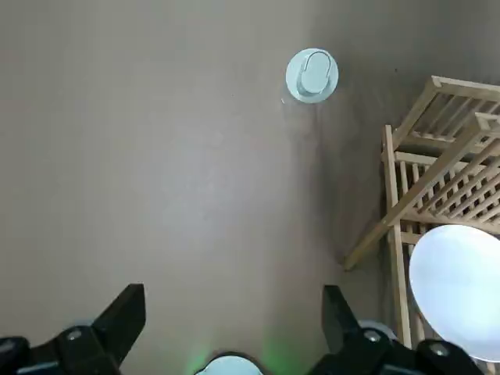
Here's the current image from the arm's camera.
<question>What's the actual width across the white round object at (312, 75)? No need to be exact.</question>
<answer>0.06 metres</answer>
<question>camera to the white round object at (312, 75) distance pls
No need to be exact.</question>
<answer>About 0.32 metres.</answer>
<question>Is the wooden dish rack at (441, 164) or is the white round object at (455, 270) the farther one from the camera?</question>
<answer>That's the white round object.</answer>
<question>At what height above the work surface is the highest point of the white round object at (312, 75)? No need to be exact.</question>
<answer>Its top is 0.25 metres up.</answer>
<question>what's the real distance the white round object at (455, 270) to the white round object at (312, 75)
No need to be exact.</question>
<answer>Approximately 0.36 metres.</answer>
